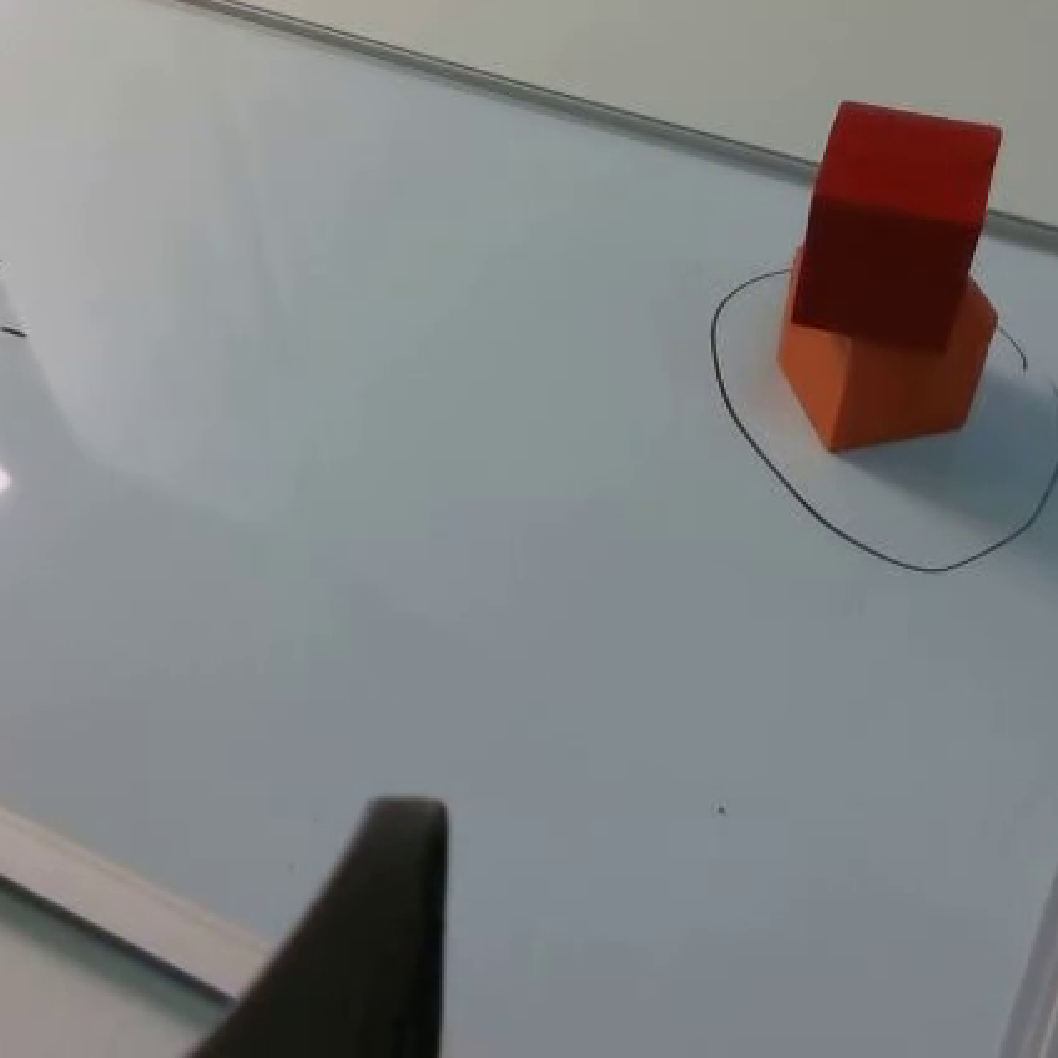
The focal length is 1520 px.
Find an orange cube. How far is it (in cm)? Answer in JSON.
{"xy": [867, 395], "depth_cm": 49.1}
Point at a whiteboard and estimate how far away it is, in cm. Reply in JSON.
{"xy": [363, 457], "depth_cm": 51.4}
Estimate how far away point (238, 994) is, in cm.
38.9
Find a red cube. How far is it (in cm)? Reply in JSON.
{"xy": [904, 178], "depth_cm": 44.1}
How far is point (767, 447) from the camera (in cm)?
51.2
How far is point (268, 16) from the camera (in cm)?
70.4
